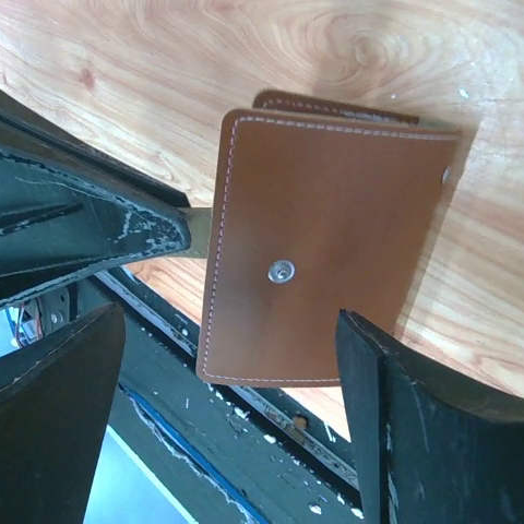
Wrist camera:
### Would you say the gripper sits to the left of the card holder at (324, 262)?
Yes.

### Which 3D move takes the metal snap stud at (282, 269) to the card holder at (324, 262), stated as camera left/right, up/down and forward/back distances? Report lengths in centimeters.
1.5 cm right, then 0.2 cm up, then 0.3 cm forward.

